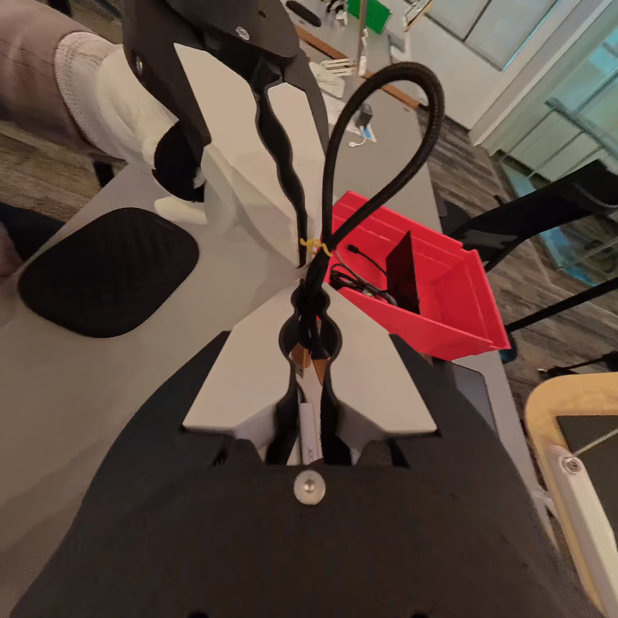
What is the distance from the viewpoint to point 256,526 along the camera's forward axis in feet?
0.145

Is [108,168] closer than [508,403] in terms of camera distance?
No

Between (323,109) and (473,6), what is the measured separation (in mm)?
5088

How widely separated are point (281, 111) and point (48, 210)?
4.756 ft

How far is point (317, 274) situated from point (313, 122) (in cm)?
8.0

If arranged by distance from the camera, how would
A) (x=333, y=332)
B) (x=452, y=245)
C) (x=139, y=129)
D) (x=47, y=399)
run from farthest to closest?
(x=452, y=245)
(x=47, y=399)
(x=139, y=129)
(x=333, y=332)

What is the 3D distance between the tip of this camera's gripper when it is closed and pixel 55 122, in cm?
21.7

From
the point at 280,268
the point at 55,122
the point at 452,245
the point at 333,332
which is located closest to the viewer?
the point at 333,332

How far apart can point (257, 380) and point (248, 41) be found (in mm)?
145

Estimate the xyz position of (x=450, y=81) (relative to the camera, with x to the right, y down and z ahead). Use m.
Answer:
(2.007, -3.238, 3.687)

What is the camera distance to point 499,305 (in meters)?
2.033

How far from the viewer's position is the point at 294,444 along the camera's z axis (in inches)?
12.00

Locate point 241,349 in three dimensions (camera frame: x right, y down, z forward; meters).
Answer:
(-0.022, 0.013, 0.087)

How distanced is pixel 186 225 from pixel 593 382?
1.688 feet

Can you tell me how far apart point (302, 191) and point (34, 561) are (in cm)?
32.7

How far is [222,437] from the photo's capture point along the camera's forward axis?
6.2 cm

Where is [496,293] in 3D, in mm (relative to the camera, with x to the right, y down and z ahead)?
(1519, -129, 2105)

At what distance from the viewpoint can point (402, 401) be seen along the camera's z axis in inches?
2.78

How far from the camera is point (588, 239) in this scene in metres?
3.672

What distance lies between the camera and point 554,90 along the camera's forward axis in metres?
3.443

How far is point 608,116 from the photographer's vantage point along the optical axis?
369.6 cm

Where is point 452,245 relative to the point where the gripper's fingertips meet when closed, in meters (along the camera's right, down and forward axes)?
(0.271, -0.106, 0.339)

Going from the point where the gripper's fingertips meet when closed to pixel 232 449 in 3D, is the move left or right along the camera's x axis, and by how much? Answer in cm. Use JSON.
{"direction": "left", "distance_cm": 1.8}

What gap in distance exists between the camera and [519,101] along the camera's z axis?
3.576 meters

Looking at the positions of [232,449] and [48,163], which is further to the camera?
[48,163]

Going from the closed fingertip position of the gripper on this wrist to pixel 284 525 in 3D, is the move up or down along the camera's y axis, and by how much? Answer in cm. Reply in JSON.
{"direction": "down", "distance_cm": 5.2}

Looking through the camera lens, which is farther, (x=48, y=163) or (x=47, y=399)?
(x=48, y=163)
